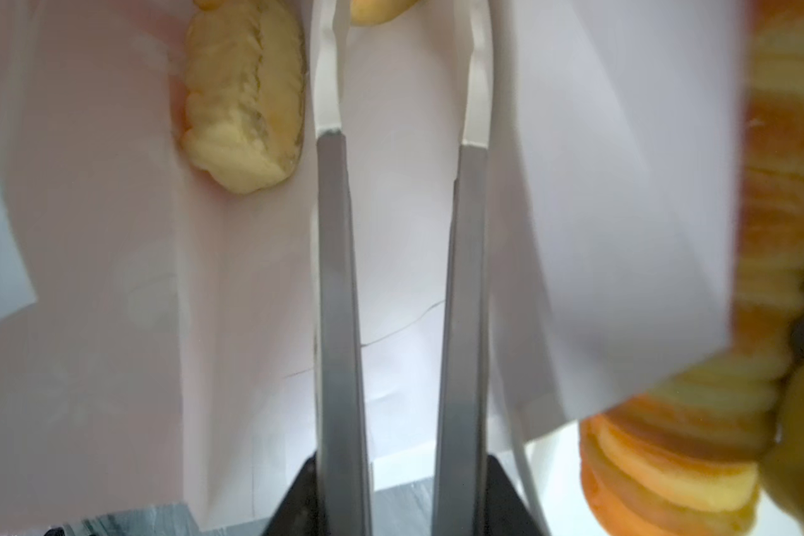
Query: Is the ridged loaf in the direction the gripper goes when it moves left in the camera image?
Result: no
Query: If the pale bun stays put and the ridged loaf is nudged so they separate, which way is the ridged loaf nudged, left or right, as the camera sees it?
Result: right
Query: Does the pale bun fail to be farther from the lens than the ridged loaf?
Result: no
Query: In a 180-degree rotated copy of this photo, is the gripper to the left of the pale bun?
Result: yes
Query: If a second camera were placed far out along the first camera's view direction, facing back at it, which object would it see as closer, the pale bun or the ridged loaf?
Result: the pale bun
